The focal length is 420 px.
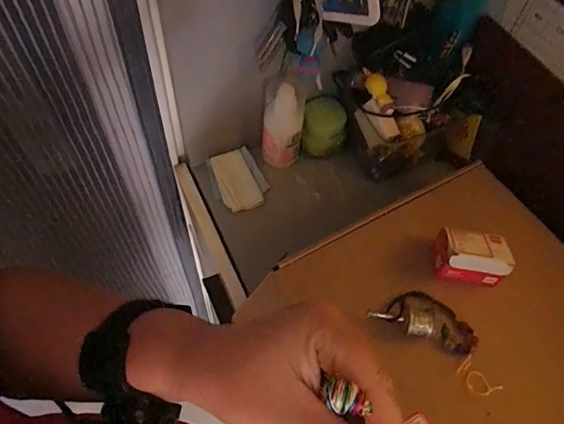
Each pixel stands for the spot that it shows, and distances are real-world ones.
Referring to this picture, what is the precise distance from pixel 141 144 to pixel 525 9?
0.436 m

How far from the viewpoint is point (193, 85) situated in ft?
1.517

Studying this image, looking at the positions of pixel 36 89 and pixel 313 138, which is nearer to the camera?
pixel 36 89

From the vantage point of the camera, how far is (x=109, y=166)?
0.513 meters

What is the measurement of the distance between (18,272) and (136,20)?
0.353m

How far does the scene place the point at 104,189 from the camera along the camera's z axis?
0.531 metres

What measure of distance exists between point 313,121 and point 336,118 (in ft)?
0.091

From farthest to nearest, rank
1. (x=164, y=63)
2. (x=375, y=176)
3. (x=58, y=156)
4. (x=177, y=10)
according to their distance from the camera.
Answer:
(x=375, y=176)
(x=58, y=156)
(x=164, y=63)
(x=177, y=10)

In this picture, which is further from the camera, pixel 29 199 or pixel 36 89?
pixel 29 199

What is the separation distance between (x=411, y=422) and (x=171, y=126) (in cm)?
39.1

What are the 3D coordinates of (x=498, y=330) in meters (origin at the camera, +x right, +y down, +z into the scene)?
(0.247, 0.136, 0.482)

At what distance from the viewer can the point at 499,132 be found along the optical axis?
487 millimetres

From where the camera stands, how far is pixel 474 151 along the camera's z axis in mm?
505

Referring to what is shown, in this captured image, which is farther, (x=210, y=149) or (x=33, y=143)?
(x=210, y=149)

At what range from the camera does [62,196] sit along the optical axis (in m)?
0.512

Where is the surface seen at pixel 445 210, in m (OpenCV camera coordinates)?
(0.197, -0.001, 0.509)

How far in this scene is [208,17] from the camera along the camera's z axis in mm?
409

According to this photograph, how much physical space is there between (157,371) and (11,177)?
0.350 m

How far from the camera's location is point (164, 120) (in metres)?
0.489

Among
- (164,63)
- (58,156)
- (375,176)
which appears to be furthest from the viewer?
(375,176)

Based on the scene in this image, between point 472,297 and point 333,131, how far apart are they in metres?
0.260

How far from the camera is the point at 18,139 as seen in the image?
441mm

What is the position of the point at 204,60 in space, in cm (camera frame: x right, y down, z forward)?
(-8.1, -15.8, 44.1)
